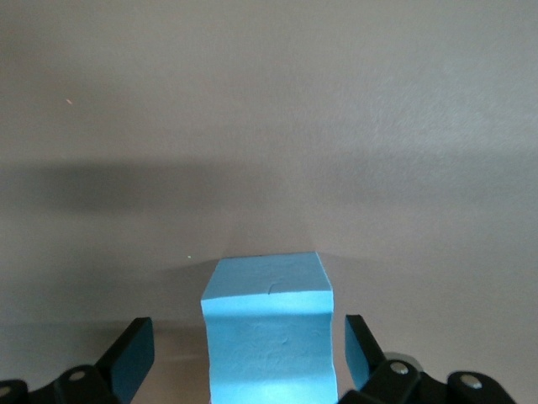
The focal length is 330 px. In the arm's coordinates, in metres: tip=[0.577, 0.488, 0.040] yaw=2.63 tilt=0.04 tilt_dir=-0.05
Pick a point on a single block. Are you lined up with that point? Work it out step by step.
Single block: at (266, 295)
Where the gripper would land: (249, 321)
Offset right in the picture ≈ 0.010 m
Offset up in the picture ≈ 0.024 m
Picture right, in the arm's axes = (cos(yaw), sin(yaw)) = (cos(2.63), sin(2.63)) = (-0.872, 0.490)
Picture up, in the arm's axes = (-sin(yaw), cos(yaw)) = (-0.490, -0.872)
Move = offset right · picture right + offset up · picture up = 0.010 · (-0.872, 0.490) + 0.024 · (-0.490, -0.872) = (-0.020, -0.016) m
New position = tip + move = (0.577, 0.488) + (-0.020, -0.016) = (0.557, 0.472) m
Length of the move = √((-0.020)² + (-0.016)²) = 0.026 m
Lined up (within 0.02 m)? 0.026 ≥ 0.02, so no
